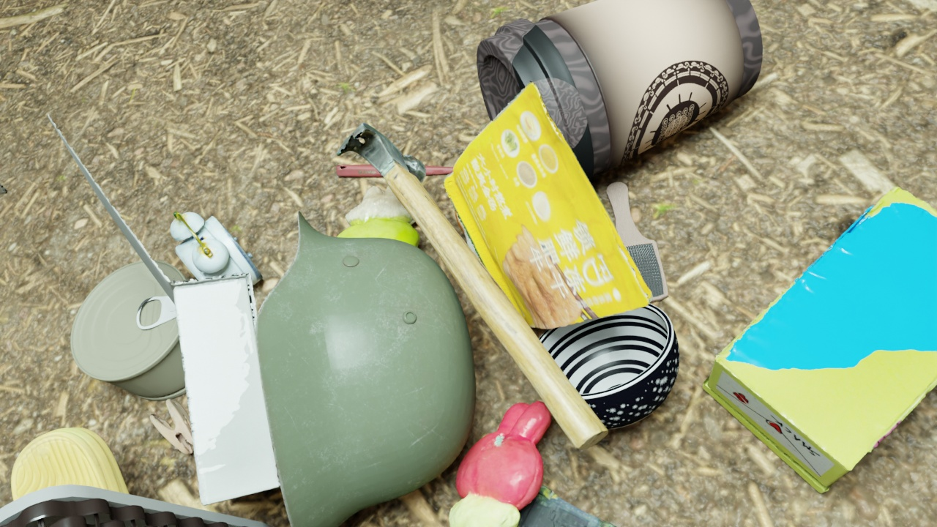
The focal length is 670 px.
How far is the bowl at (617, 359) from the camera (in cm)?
55.1
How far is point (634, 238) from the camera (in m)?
0.634
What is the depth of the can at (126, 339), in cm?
68.3
